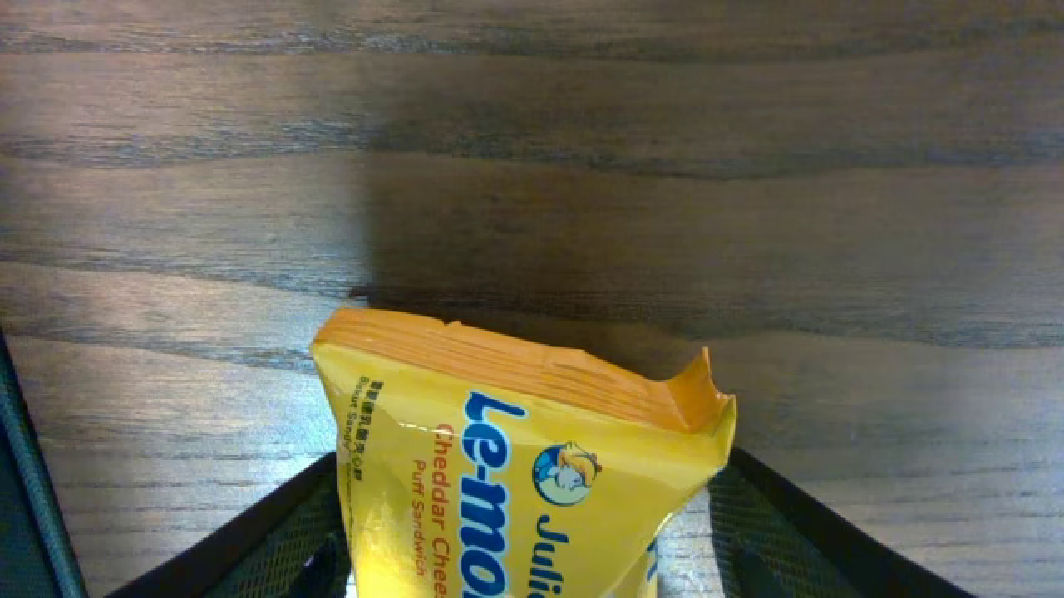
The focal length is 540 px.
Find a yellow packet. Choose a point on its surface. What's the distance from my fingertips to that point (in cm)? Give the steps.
Where the fingertips would meet: pixel (525, 494), depth ≈ 9.5 cm
Yellow packet: pixel (526, 457), depth ≈ 7.1 cm
Forward = object depth - fingertip depth = 7.1 - 9.5 = -2.4 cm
Right of the fingertips ≈ 0.0 cm
Down from the fingertips ≈ -1.4 cm
Straight-line distance = √(forward² + right² + down²) = √((-2.4)² + 0.0² + (-1.4)²) = 2.8 cm
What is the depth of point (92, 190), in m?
0.089
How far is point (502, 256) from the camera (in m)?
0.089
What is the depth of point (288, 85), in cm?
8.3
